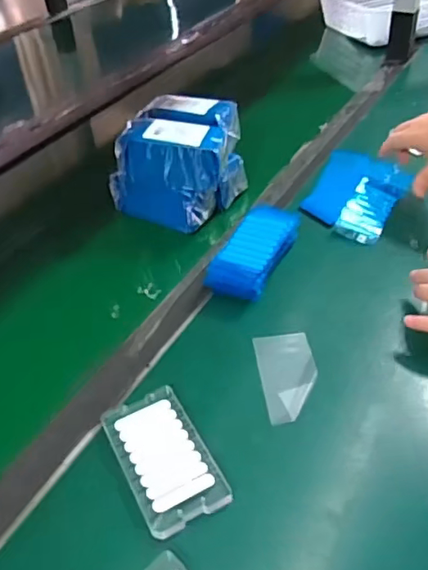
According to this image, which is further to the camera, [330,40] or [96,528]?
[330,40]

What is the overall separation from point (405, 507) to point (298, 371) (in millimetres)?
147

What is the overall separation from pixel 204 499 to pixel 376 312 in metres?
0.269

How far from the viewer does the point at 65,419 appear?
51.3 centimetres

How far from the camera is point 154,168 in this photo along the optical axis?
672 mm

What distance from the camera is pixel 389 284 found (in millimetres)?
619

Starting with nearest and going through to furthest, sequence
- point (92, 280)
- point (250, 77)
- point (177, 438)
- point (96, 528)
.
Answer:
point (96, 528) → point (177, 438) → point (92, 280) → point (250, 77)

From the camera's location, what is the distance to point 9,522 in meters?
0.442

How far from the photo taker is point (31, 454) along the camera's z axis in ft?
1.611

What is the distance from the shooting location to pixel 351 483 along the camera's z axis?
0.471 metres

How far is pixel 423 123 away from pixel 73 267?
1.498ft

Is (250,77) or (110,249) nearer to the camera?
(110,249)

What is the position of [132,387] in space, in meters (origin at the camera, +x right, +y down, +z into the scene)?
(-0.077, 0.097, 0.526)

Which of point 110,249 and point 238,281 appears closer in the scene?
point 238,281

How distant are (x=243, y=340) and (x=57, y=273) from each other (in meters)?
0.243

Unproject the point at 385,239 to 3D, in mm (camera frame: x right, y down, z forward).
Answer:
(210, -56, 673)

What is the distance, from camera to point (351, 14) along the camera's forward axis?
111.6 cm

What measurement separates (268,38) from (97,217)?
1.689 metres

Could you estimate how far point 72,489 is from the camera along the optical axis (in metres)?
0.454

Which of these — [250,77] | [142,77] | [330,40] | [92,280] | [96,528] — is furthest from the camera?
[250,77]

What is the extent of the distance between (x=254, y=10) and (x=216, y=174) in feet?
2.797

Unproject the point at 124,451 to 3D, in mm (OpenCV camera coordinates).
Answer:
(-75, 141, 470)

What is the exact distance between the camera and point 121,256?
2.231 feet
